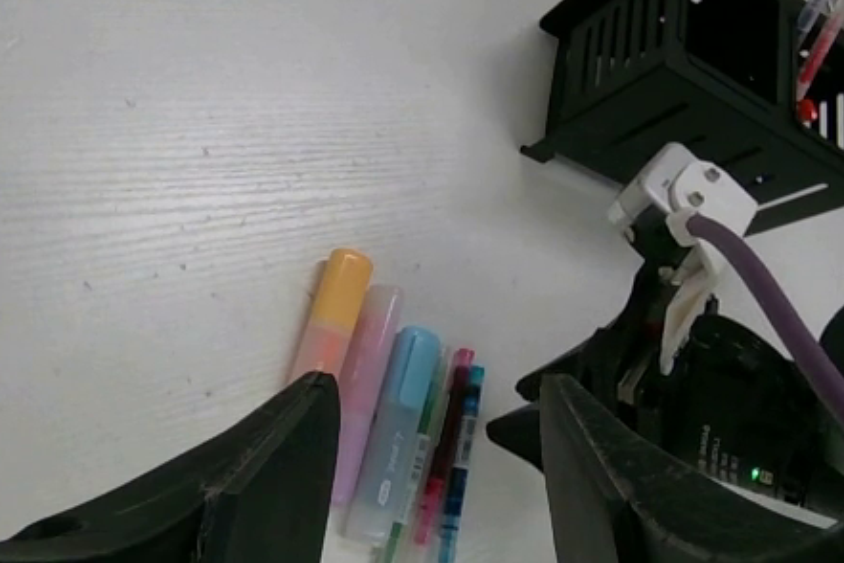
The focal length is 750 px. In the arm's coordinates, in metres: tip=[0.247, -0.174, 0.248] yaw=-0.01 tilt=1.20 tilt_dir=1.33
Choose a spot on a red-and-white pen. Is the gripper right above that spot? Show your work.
Red-and-white pen: at (820, 50)
Going straight down, the gripper lands at: (194, 451)
Offset right in the image ≈ 0.319 m
Offset up in the image ≈ 0.241 m
Image right, in the arm's axes = (cos(yaw), sin(yaw)) = (cos(-0.01), sin(-0.01)) = (1.000, -0.010)
Image up, in the arm's axes = (-sin(yaw), cos(yaw)) = (0.010, 1.000)
Move = offset right × image right + offset up × image up = 0.319 × (1.000, -0.010) + 0.241 × (0.010, 1.000) = (0.321, 0.238) m
Goal = tip + move = (0.247, -0.174) + (0.321, 0.238) = (0.568, 0.064) m
Length of the move = √(0.321² + 0.238²) = 0.400 m
Lined up (within 0.02 m)? 0.400 ≥ 0.02, so no
